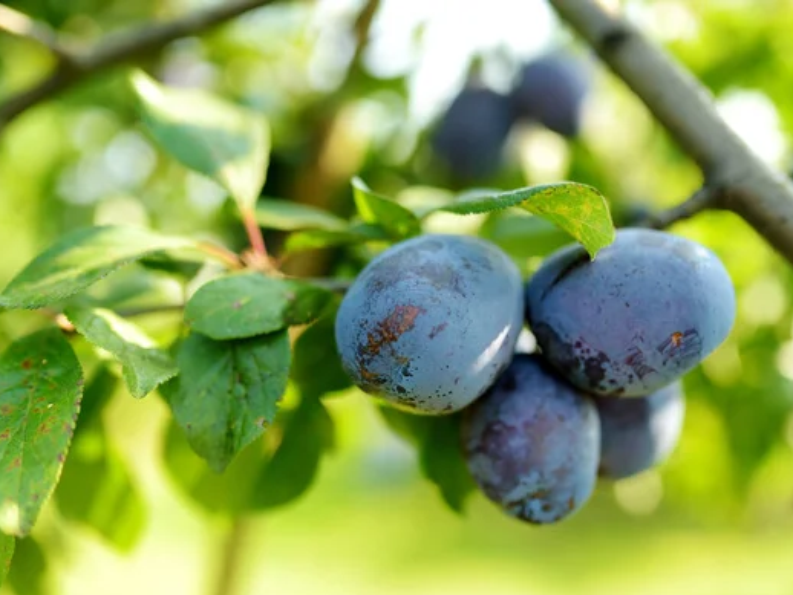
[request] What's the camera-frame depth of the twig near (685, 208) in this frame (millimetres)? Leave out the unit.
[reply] 327
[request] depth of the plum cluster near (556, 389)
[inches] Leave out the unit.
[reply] 12.8
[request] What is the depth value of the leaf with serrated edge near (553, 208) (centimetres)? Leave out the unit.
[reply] 29.3
